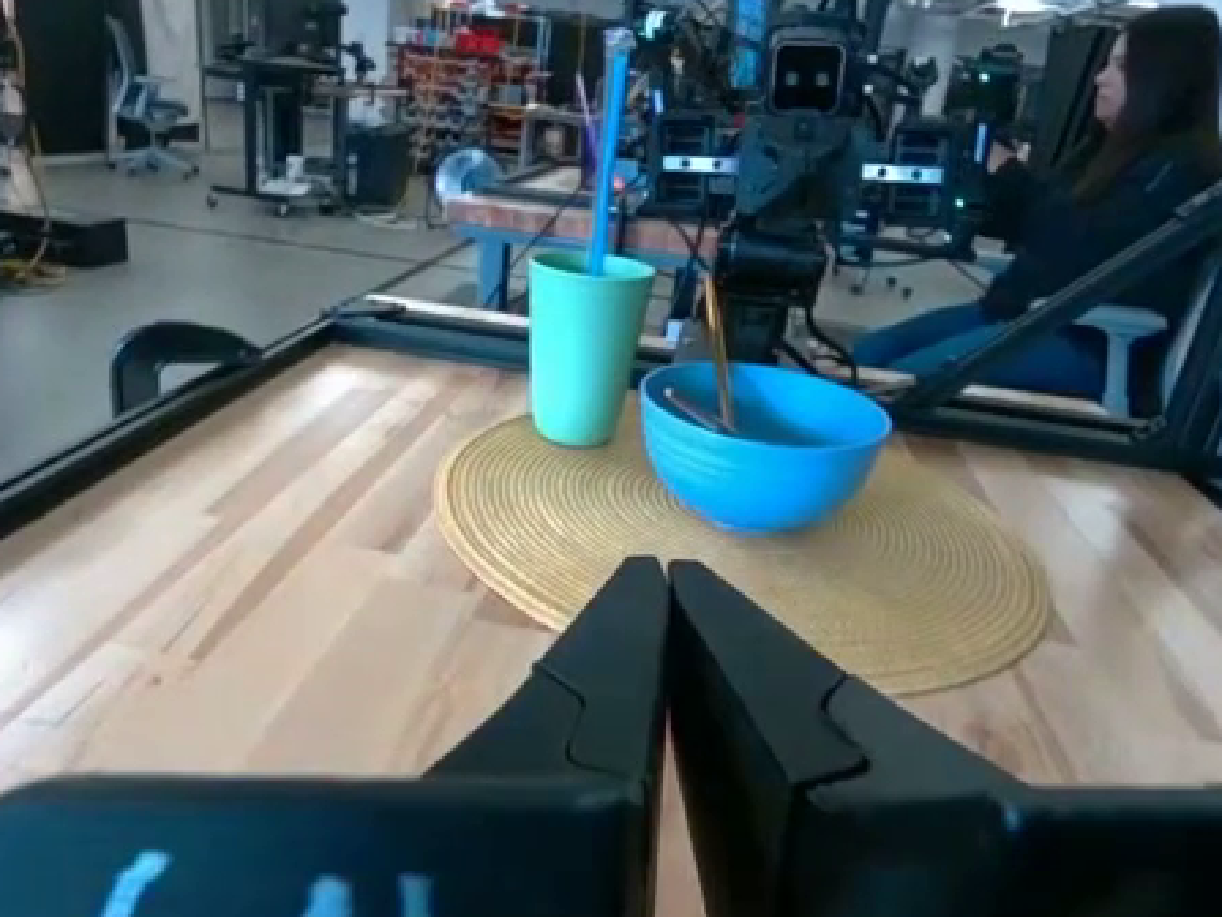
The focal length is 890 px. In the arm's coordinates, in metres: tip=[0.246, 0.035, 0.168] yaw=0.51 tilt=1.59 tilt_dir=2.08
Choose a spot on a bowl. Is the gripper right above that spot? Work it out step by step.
Bowl: at (765, 481)
Going straight down, the gripper lands: below the image
Error right in the image ≈ 0.091 m
Error up in the image ≈ 0.345 m
Image right, in the arm's axes = (cos(yaw), sin(yaw)) = (cos(0.51), sin(0.51)) = (0.873, 0.488)
Image up, in the arm's axes = (-sin(yaw), cos(yaw)) = (-0.488, 0.873)
Move = error right * image right + error up * image up = 0.091 * (0.873, 0.488) + 0.345 * (-0.488, 0.873) = (-0.089, 0.346) m
Goal = tip + move = (0.246, 0.035) + (-0.089, 0.346) = (0.157, 0.381) m
Length of the move = sqrt((-0.089)^2 + 0.346^2) = 0.357 m
Lined up (within 0.02 m)? 0.357 >= 0.02, so no
